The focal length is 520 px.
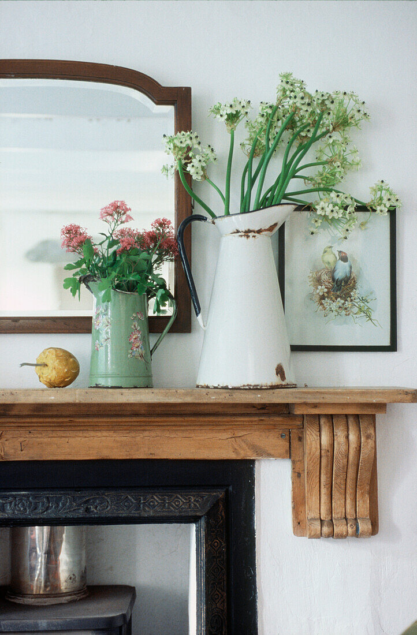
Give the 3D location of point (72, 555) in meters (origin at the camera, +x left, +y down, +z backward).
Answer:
(0.36, 0.63, -1.38)

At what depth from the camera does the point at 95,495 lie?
47.9 inches

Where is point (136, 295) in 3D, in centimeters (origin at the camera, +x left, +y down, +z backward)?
(17, -5, -122)

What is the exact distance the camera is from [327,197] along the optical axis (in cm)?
131

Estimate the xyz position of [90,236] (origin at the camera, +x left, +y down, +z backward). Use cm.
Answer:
(29, -20, -127)

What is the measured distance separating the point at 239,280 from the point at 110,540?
0.84m

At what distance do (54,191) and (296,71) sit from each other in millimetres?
730

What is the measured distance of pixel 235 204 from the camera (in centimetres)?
138

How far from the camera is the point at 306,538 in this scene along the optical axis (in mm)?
1235

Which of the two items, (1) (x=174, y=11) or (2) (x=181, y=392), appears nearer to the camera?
(2) (x=181, y=392)

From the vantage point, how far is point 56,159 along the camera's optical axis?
1.37 m

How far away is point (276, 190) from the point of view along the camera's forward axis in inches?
50.6

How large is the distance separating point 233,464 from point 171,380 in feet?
0.87

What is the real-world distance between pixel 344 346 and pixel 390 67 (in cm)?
78

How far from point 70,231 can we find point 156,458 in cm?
57

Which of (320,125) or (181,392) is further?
(320,125)

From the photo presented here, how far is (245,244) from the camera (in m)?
1.22

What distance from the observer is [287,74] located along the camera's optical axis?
1258 millimetres

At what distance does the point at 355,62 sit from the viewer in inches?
56.1

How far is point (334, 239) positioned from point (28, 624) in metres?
1.21
